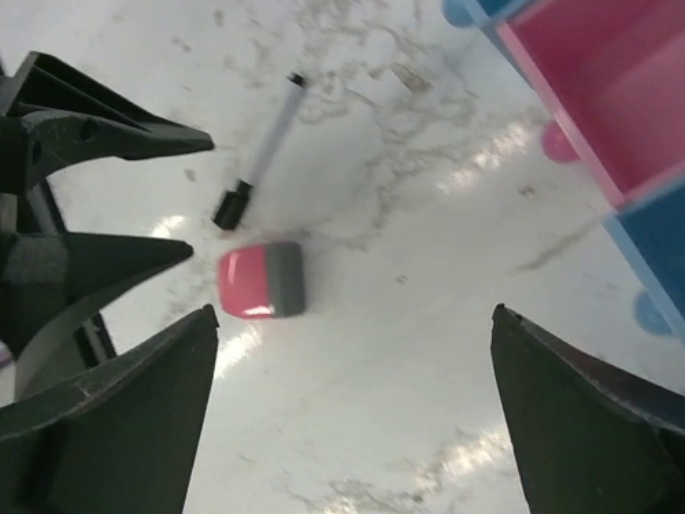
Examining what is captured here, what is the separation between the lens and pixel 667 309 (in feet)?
0.51

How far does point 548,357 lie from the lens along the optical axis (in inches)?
4.14

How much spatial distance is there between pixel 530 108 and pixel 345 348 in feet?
0.53

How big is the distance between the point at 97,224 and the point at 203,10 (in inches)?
7.18

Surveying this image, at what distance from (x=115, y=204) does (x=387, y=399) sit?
0.840 ft

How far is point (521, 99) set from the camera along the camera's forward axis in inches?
9.85

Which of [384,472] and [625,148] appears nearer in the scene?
[625,148]

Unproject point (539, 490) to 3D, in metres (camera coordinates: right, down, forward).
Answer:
(0.041, 0.049, 0.111)

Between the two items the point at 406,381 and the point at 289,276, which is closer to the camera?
the point at 406,381

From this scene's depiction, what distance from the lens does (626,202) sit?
16.2cm

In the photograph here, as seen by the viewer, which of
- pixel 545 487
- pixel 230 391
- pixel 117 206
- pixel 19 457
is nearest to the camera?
pixel 19 457

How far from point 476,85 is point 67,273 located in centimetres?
20.7

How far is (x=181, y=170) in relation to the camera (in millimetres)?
370

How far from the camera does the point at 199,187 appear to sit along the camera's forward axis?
14.26 inches

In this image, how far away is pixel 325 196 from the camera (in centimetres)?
31.0

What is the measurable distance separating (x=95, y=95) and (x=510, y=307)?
0.692 feet

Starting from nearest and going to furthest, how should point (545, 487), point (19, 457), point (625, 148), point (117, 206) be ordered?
point (19, 457)
point (545, 487)
point (625, 148)
point (117, 206)

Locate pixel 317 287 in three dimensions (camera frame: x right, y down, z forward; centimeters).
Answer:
(-1.5, 1.8, 31.5)

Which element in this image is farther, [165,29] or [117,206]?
[117,206]

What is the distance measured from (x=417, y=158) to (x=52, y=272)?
17.9 centimetres

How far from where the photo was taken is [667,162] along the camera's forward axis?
216 millimetres

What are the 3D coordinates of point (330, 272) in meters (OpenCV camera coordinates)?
(-0.006, 0.009, 0.309)

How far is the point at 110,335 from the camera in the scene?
16.47 inches
